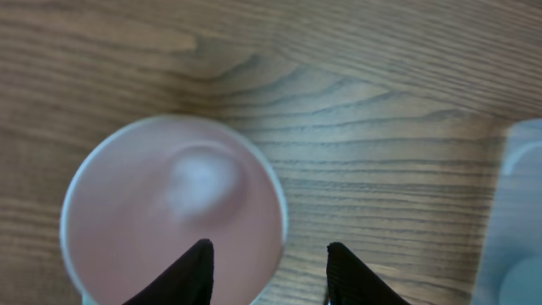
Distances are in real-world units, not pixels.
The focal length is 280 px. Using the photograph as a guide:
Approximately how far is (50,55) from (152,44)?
6.0cm

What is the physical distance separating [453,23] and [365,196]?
134 millimetres

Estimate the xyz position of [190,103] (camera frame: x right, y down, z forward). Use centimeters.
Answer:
(-5.0, -3.1, 17.5)

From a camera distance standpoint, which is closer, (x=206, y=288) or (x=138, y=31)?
(x=206, y=288)

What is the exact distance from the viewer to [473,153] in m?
0.194

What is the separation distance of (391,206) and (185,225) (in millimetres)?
137

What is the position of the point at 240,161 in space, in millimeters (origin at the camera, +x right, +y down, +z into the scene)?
(-19, 5, 173)

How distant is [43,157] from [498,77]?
306mm

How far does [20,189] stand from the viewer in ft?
0.550

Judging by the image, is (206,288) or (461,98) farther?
(461,98)

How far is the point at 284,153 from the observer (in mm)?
181

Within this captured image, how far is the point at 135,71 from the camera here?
0.171 m

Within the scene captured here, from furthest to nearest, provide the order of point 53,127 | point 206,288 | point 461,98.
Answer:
point 461,98 > point 53,127 > point 206,288

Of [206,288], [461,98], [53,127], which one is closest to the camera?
[206,288]

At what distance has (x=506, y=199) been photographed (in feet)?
0.646

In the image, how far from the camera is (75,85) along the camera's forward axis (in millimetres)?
168

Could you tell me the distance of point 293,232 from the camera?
0.185m

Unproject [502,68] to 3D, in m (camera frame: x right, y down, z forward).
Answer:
(0.163, -0.059, 0.193)

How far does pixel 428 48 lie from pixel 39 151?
0.259 meters

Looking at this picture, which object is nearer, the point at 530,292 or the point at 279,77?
the point at 279,77

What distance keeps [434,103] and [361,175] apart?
71mm

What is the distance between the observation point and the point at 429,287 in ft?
0.641

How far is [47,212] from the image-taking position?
0.556ft
